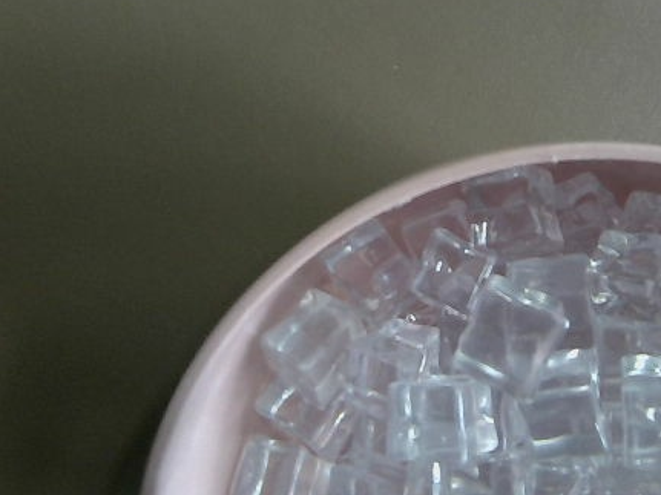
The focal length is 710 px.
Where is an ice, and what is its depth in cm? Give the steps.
Location: (516, 328)
Edges: (490, 383), (530, 290)
Size in the image = sqrt((530 - 490)**2 + (383 - 290)**2) = 101 px
Real size ~ 2.8 cm
Distance = focal length * real size / size in the image = 710 * 2.8 / 101 = 19.7 cm
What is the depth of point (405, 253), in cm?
20.8
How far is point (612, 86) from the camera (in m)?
0.25
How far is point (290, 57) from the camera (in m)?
0.24
